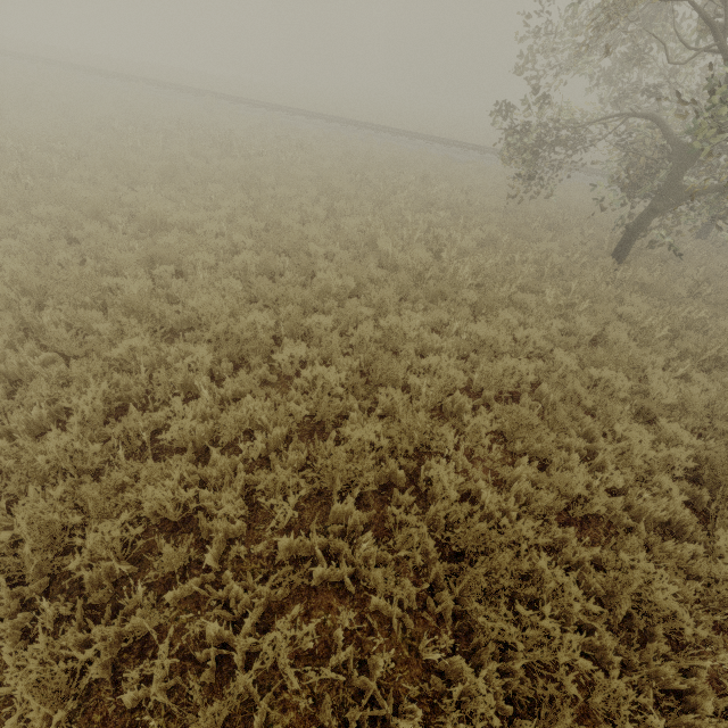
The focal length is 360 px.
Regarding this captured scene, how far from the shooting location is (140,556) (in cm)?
361

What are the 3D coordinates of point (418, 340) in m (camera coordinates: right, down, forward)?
(1.01, -0.44, 6.80)

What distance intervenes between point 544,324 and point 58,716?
340 inches

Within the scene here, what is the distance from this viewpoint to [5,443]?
367 cm

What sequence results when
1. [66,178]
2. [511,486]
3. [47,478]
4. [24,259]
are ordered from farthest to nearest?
[66,178] > [24,259] > [511,486] > [47,478]

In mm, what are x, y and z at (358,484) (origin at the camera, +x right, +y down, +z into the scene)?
(-63, 1469, 4457)

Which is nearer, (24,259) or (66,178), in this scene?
(24,259)

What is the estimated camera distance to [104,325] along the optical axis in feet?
18.5

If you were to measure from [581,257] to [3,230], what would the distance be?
14375 mm

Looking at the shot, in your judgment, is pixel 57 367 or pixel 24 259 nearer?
pixel 57 367

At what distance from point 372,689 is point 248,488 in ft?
7.61

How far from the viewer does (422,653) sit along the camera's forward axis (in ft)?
10.8

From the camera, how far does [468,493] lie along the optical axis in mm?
4715

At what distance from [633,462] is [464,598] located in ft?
10.4

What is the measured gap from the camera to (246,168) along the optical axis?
12508mm

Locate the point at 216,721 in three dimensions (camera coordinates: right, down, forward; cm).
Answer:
(-109, 265, 269)

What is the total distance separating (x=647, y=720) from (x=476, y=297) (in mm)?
6530

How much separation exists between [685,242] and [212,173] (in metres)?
17.0

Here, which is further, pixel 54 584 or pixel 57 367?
pixel 57 367

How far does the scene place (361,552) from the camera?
3.74 meters

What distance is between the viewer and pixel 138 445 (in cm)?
447

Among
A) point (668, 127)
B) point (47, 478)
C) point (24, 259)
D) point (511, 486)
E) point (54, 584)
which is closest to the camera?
point (54, 584)
